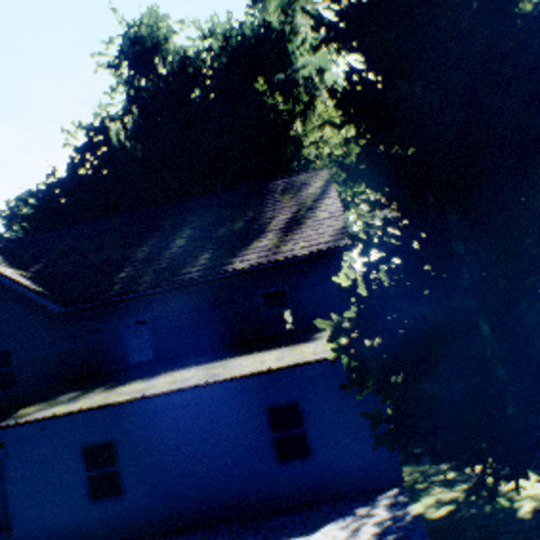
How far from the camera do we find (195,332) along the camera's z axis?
21269 mm

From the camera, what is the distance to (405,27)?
11183mm

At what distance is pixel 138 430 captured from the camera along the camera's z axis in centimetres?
1603

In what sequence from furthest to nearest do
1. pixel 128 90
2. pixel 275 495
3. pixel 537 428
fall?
pixel 128 90 > pixel 275 495 > pixel 537 428

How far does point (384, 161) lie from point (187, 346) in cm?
1225

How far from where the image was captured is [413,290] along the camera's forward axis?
1035 cm

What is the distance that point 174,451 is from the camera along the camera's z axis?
15887 mm

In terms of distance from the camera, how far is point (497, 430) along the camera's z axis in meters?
10.2

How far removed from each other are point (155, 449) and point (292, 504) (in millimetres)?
3818

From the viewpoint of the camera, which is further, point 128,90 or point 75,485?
point 128,90

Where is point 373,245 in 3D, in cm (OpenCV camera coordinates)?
(188, -45, 1112)

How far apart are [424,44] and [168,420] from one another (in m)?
10.9

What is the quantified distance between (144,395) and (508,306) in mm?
9744

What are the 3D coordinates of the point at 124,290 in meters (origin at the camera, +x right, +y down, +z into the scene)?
(-5.11, 0.75, 21.59)

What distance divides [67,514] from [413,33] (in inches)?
555

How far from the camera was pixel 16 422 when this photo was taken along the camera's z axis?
16227 millimetres

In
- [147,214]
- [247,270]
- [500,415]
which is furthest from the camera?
[147,214]

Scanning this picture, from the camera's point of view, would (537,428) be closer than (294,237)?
Yes

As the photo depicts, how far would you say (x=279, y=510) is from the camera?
15.2 meters

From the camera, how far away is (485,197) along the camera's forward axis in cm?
1001

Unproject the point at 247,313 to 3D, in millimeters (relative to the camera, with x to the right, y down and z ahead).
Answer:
(-791, 1530, 21174)

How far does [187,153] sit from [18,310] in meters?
13.5

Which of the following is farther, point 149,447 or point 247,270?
point 247,270
